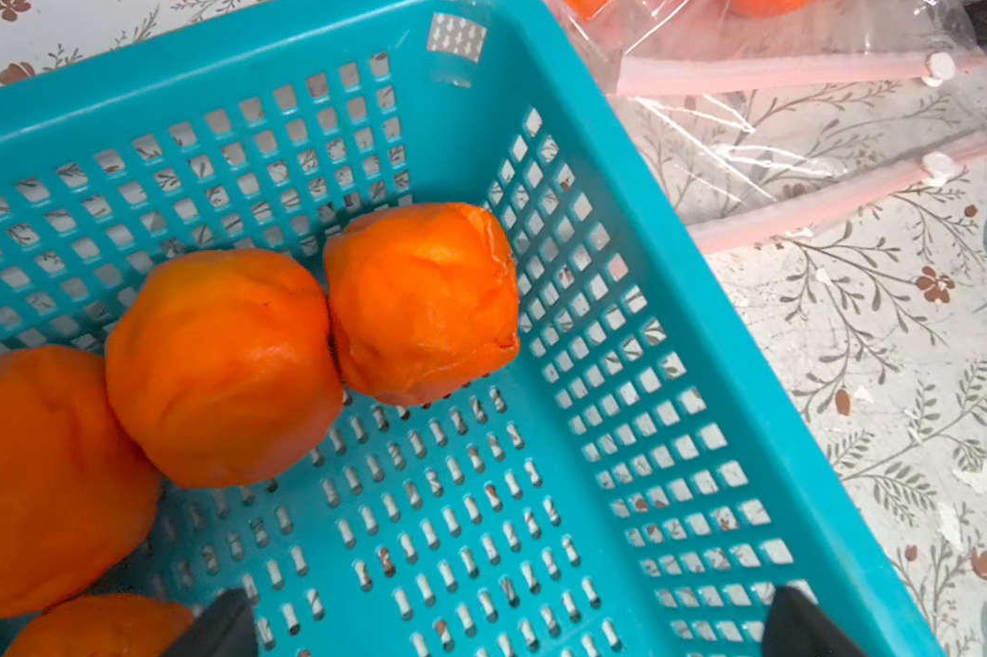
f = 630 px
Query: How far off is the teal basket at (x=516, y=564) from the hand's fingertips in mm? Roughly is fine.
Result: about 152 millimeters
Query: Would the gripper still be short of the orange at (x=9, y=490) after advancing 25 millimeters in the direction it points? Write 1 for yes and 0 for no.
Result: 1
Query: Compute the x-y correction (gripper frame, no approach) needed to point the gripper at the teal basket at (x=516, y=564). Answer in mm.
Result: right: 4 millimeters, then down: 114 millimeters
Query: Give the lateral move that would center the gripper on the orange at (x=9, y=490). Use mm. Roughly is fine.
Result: left: 130 millimeters
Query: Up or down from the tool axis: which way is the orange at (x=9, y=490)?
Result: down
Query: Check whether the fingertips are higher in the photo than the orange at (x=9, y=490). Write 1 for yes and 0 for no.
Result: 0
